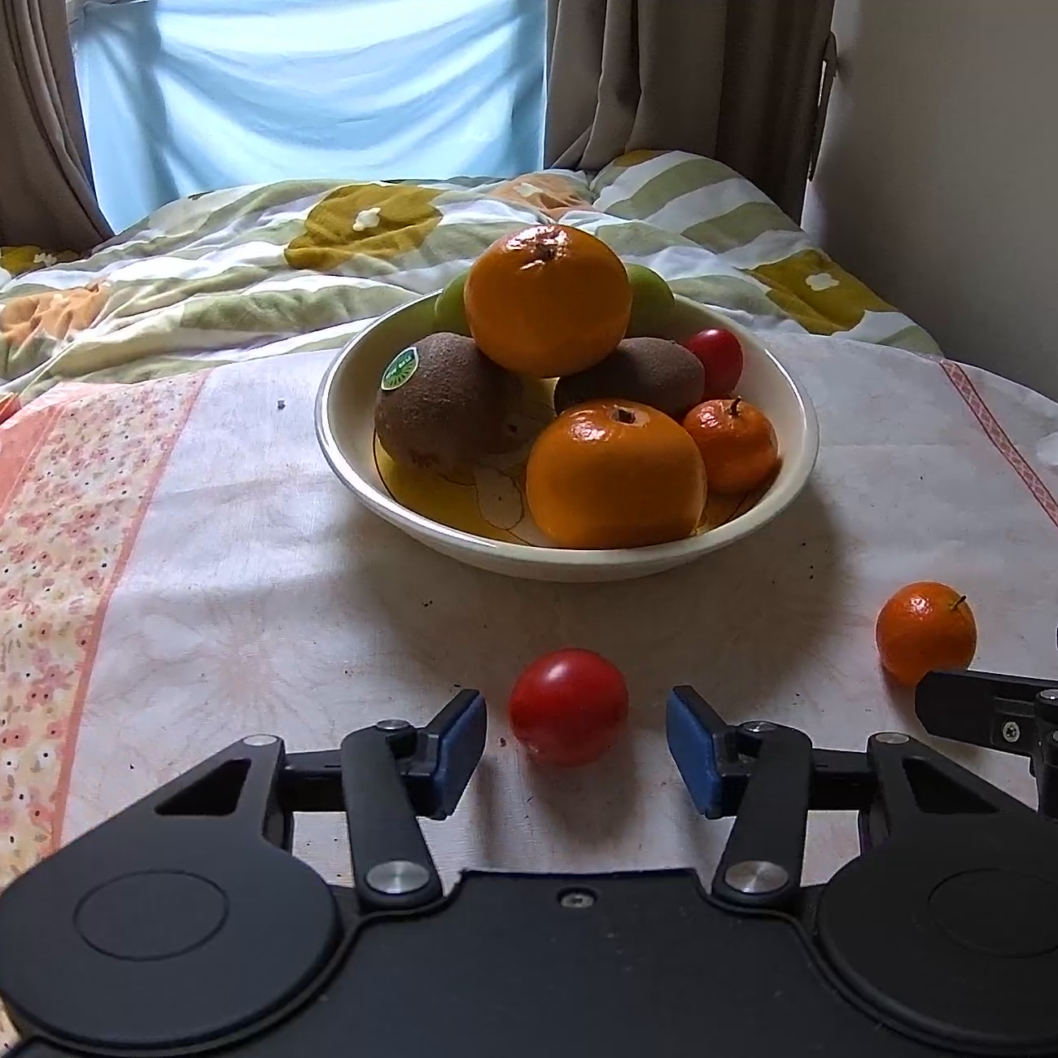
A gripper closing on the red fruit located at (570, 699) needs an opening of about 2.9cm.
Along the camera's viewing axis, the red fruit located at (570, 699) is 14.3cm out.
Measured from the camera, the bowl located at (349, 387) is 23.3cm away.
